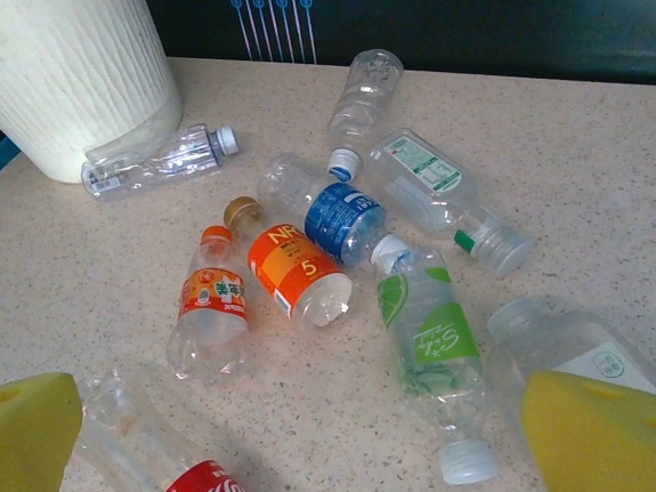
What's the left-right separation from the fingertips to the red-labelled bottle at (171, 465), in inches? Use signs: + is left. +3.6
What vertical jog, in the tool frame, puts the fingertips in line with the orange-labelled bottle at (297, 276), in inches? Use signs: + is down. +4.5
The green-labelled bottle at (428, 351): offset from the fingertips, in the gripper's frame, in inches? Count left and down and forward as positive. [-3.5, +5.1, +6.3]
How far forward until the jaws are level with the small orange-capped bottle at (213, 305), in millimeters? 223
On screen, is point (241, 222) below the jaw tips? no
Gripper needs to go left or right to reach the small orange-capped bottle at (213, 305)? left
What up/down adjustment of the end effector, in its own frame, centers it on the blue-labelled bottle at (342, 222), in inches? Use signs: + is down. +3.5
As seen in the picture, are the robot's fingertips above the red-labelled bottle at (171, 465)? yes
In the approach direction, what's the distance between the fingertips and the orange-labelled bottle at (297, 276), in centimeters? 22.8
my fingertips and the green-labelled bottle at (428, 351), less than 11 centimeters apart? no
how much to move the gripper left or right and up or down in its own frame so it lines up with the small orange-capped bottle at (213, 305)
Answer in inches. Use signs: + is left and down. [+2.6, +5.5]
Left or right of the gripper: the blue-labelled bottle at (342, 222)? right
